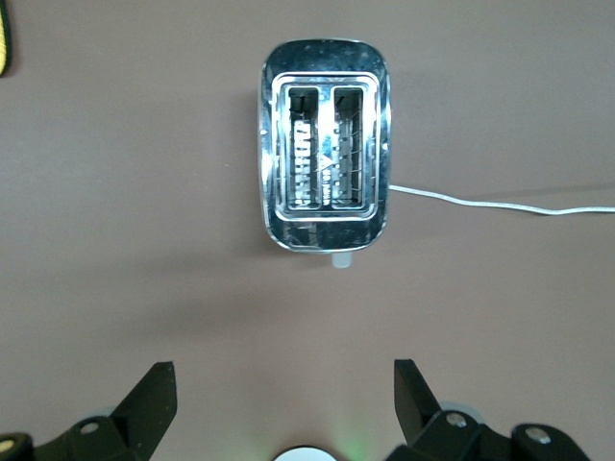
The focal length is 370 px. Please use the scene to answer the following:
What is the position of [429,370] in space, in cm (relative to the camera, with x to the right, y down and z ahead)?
(21.8, 25.3, 67.6)

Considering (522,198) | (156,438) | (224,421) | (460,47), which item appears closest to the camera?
(156,438)

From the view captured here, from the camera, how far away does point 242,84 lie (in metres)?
0.594

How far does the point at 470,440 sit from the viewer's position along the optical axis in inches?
3.80

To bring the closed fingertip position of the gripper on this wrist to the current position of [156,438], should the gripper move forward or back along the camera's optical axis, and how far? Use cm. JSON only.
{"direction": "back", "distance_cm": 3.5}

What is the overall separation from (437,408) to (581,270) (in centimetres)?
70.3

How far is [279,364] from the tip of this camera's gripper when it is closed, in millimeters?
533

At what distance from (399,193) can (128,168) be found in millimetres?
451

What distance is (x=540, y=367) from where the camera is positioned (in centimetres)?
68.3

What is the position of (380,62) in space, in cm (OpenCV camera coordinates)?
(8.0, -19.4, 42.5)

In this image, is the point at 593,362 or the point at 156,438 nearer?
the point at 156,438

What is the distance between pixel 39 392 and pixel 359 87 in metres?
0.738

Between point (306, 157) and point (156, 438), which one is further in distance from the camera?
point (306, 157)

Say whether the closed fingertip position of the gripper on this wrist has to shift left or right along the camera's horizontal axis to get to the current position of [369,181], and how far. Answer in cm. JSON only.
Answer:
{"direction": "right", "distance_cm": 8.3}

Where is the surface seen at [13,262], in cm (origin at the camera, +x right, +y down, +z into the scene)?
(-49.9, 5.2, 62.0)

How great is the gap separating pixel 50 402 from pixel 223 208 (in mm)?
471

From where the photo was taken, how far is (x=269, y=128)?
16.92 inches

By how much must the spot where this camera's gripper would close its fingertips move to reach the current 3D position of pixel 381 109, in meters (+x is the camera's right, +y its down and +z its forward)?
(0.094, -0.203, 0.269)

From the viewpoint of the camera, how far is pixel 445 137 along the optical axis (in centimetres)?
61.6

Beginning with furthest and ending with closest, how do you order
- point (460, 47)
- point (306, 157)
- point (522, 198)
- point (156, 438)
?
point (522, 198), point (460, 47), point (306, 157), point (156, 438)

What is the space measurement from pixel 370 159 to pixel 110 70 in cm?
44.7

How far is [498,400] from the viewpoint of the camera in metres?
0.690

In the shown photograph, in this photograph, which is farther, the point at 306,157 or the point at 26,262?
the point at 26,262

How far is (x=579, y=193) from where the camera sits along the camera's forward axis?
63.7 centimetres

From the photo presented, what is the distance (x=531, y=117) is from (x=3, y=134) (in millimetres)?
864

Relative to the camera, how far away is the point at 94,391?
65.8 cm

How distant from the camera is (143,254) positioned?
0.627 meters
